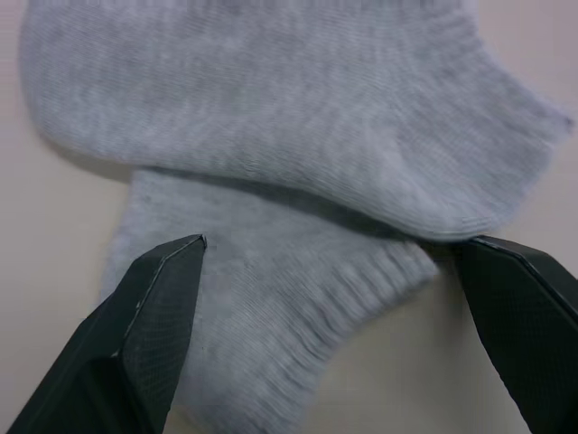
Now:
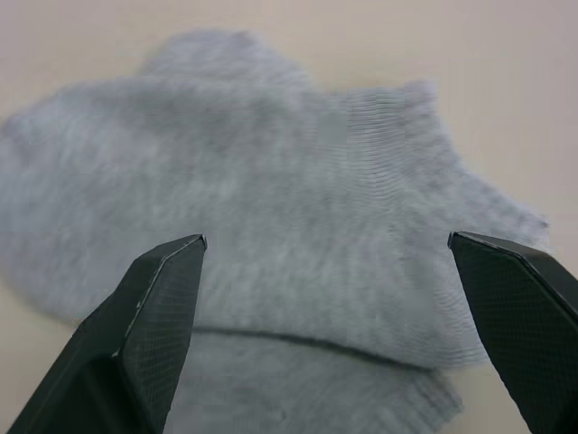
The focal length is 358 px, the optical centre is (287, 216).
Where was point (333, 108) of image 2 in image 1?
out of view
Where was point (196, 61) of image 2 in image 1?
out of view
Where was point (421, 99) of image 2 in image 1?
out of view
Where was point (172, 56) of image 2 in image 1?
out of view
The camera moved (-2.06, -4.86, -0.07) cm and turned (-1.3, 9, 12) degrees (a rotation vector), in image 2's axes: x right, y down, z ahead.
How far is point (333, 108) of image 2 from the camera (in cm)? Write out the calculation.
Match in image 1: out of view, so can't triangulate
Depth ~ 12.7 cm
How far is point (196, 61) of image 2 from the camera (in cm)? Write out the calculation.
Match in image 1: out of view, so can't triangulate
Depth ~ 14.1 cm
